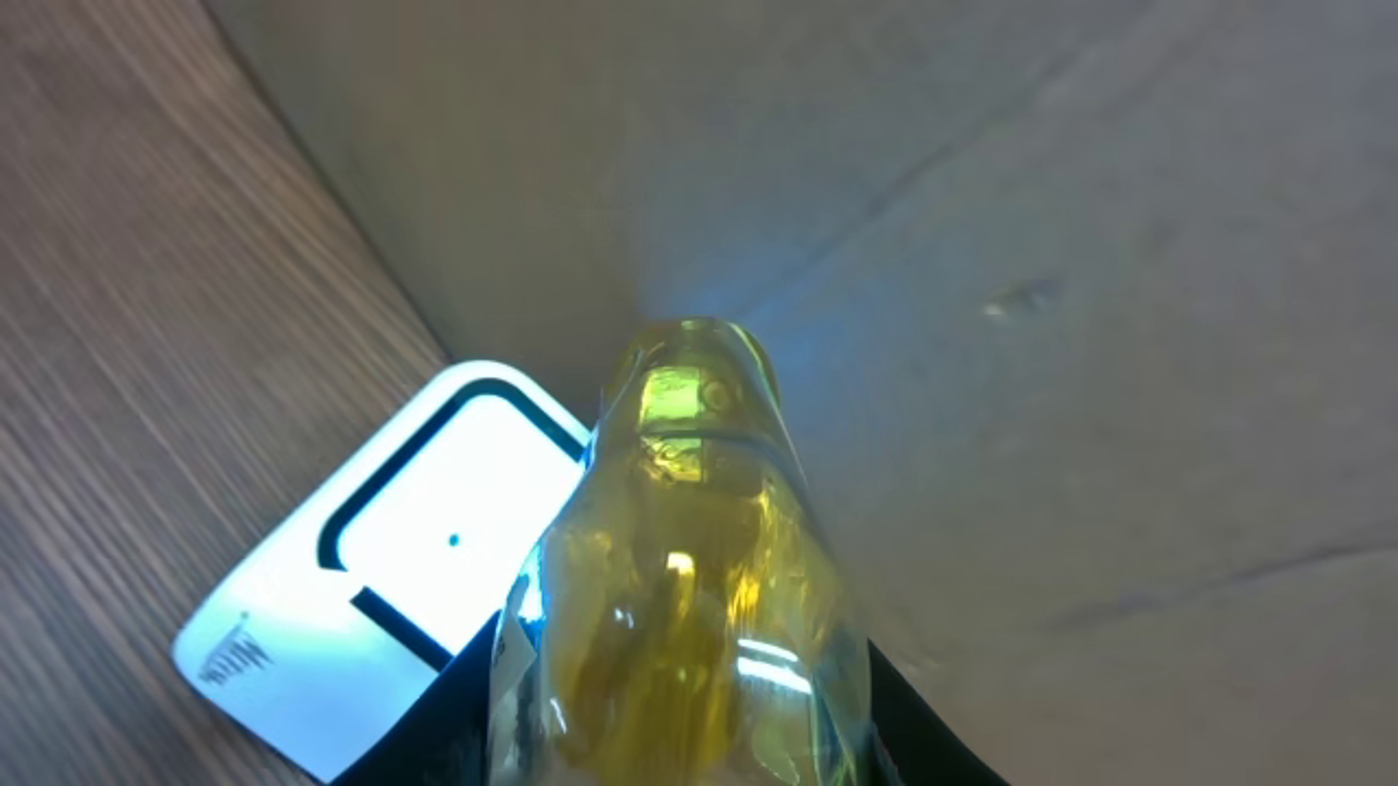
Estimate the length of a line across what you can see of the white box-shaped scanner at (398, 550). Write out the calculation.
Physical size ≈ 13.9 cm
Opposite edges: (242, 725), (543, 391)
Size in the image = sqrt((543 - 242)^2 + (725 - 391)^2) = 450 px
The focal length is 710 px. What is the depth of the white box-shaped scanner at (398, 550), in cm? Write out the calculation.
Depth = focal length * physical size / size in the image = 710 * 13.9 / 450 = 21.9 cm
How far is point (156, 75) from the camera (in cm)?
31.5
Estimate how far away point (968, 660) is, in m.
0.255
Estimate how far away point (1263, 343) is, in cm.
17.1
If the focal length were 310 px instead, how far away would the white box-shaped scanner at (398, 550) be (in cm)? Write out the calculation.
Depth = focal length * physical size / size in the image = 310 * 13.9 / 450 = 9.6 cm
